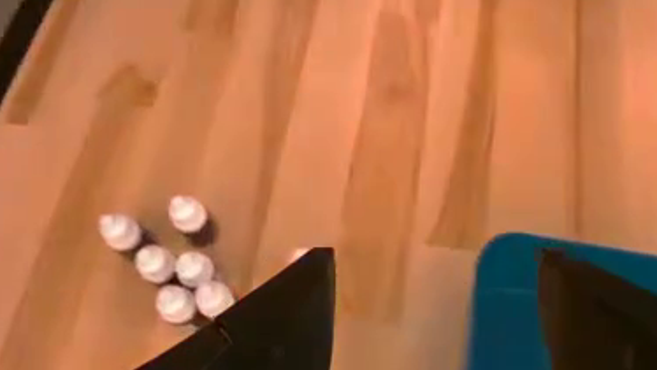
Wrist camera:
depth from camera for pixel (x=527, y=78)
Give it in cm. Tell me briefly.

About 37 cm from the camera.

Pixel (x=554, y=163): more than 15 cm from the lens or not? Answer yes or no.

yes

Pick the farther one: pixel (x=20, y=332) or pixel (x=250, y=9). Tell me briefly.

Pixel (x=250, y=9) is deeper.

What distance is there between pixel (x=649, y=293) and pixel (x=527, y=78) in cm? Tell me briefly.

Close to 32 cm.

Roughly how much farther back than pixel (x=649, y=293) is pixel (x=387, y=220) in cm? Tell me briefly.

26 cm behind.

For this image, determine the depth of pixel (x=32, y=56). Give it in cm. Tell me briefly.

Looks like 41 cm.

